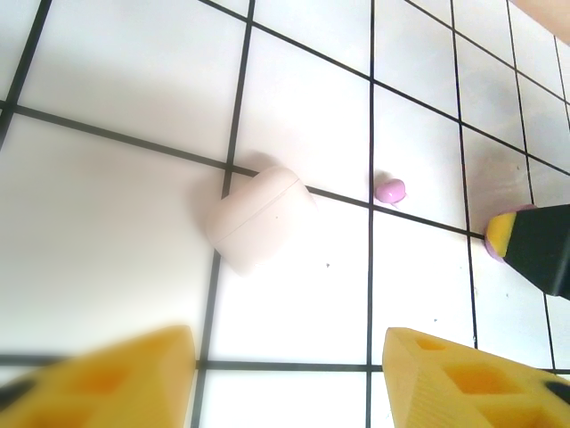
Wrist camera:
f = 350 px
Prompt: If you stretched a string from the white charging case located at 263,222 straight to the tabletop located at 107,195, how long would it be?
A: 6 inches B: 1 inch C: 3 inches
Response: C: 3 inches

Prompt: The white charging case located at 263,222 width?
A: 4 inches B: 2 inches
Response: B: 2 inches

